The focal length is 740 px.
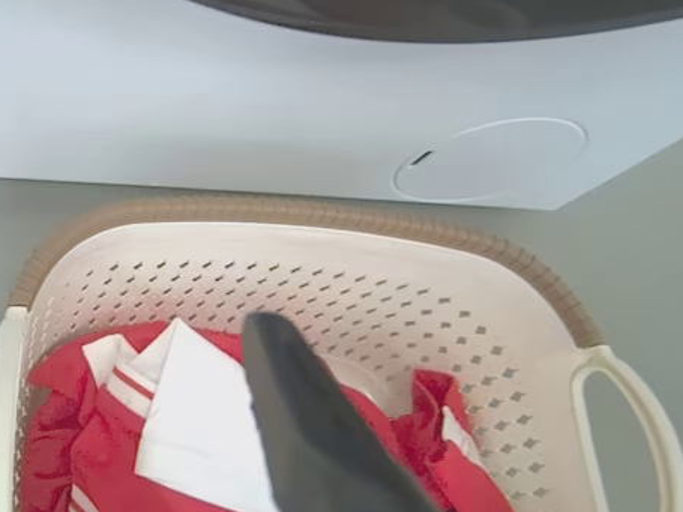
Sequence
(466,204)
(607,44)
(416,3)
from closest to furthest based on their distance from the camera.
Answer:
(416,3)
(607,44)
(466,204)

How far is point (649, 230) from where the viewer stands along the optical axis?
0.70 m

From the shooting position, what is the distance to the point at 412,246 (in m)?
0.43

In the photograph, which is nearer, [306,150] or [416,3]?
[416,3]

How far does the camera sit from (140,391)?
0.36 m

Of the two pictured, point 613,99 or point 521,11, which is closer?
point 521,11

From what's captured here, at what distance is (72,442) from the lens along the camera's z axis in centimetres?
37.0

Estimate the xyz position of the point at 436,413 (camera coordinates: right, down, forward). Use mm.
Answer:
(49, 90, 461)

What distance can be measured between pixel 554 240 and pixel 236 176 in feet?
0.90

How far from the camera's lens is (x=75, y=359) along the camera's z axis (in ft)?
1.26

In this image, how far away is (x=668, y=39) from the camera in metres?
0.42

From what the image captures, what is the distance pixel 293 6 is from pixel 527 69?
0.18 m

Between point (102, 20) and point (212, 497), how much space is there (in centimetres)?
23.2

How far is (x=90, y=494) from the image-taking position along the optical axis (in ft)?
1.18

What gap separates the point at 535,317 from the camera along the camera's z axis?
43.7cm

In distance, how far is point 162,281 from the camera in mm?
400

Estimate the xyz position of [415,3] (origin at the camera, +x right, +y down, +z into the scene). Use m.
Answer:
(0.027, -0.098, 0.304)

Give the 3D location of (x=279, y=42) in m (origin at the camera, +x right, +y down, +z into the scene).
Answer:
(-0.030, -0.105, 0.369)

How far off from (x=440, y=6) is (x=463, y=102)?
0.15m

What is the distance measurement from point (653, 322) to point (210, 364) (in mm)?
420

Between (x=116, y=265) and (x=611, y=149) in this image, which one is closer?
(x=116, y=265)

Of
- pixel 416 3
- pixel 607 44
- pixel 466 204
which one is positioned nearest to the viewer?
pixel 416 3

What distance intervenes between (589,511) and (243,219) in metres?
0.22
